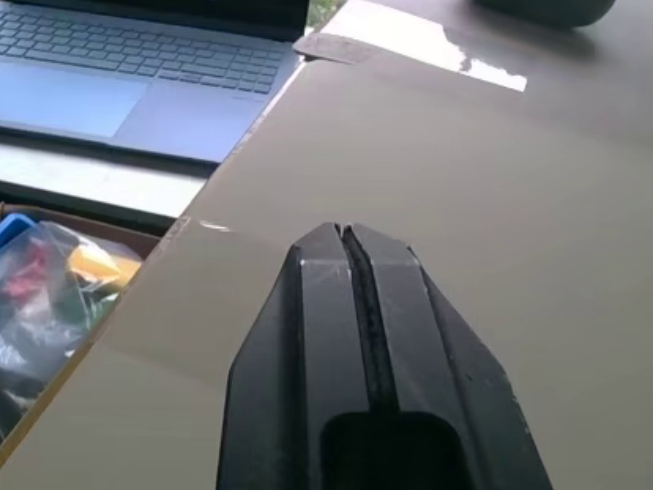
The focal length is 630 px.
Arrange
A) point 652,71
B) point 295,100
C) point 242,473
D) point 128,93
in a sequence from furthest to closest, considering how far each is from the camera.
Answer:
1. point 128,93
2. point 652,71
3. point 295,100
4. point 242,473

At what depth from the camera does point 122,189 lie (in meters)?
0.428

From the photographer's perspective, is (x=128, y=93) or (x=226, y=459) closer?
(x=226, y=459)

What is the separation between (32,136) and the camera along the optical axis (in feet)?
1.462

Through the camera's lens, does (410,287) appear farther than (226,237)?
No

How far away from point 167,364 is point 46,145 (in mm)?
353

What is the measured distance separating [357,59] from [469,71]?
2.29 inches

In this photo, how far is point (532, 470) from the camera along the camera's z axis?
65mm

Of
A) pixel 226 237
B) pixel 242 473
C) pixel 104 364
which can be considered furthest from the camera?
pixel 226 237

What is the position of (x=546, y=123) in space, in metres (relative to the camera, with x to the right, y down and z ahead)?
(0.100, -0.056, 0.287)

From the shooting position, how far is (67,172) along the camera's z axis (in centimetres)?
43.5

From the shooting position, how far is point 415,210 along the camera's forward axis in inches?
8.87

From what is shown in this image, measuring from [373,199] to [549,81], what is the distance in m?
0.156

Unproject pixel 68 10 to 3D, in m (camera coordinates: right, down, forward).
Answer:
(-0.266, -0.243, 0.615)

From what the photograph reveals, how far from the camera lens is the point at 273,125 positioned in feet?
0.827

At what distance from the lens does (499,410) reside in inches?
2.67

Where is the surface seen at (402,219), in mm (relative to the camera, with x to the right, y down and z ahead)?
(26, -9, 221)

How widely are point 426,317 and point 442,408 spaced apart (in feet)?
0.044

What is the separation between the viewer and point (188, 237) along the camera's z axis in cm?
19.6

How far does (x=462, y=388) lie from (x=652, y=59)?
0.362 m

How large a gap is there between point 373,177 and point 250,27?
431 mm

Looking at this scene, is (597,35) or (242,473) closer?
(242,473)

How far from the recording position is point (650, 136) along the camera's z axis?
0.292 meters
